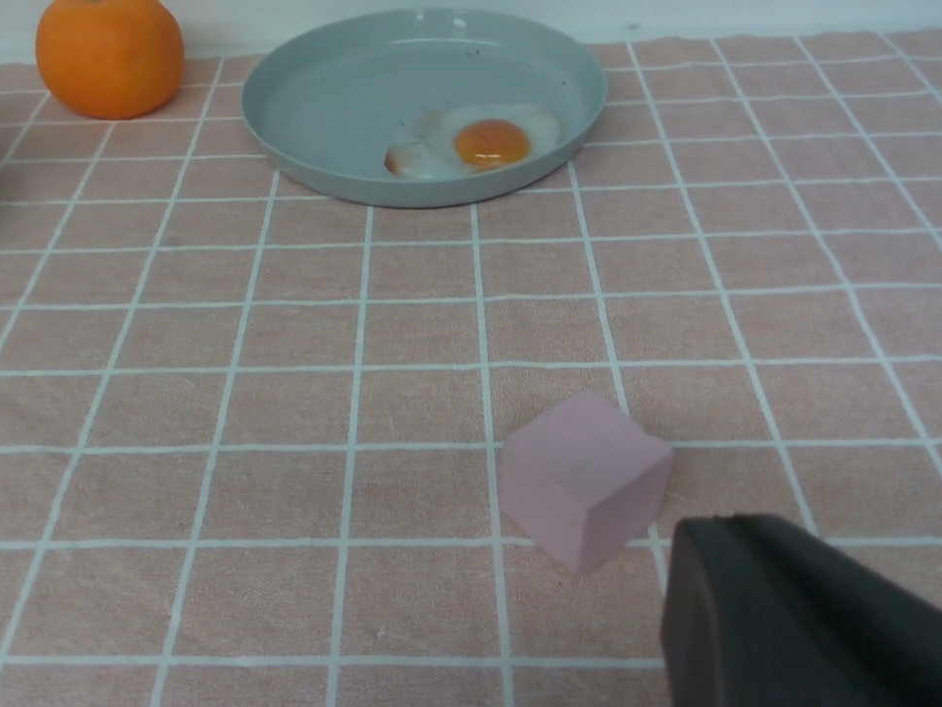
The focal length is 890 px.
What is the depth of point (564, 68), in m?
0.479
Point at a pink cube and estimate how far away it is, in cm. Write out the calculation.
Pixel: (582, 464)
Edge pixels: (534, 541), (626, 416)
Span in pixels = sqrt((626 - 534)^2 + (541 - 416)^2) = 155 px
Actual span ≈ 4.6 cm
Depth = focal length * actual span / span in pixels = 890 * 4.6 / 155 = 26.4 cm
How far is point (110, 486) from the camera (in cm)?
29.9
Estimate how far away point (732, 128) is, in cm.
44.3
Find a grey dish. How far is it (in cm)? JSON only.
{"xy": [382, 67], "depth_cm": 50.8}
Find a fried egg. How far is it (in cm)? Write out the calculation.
Pixel: (464, 140)
Edge pixels: (387, 152), (560, 127)
Span in pixels = sqrt((560 - 387)^2 + (152 - 127)^2) = 175 px
Actual span ≈ 8.6 cm
Depth = focal length * actual span / span in pixels = 890 * 8.6 / 175 = 43.7 cm
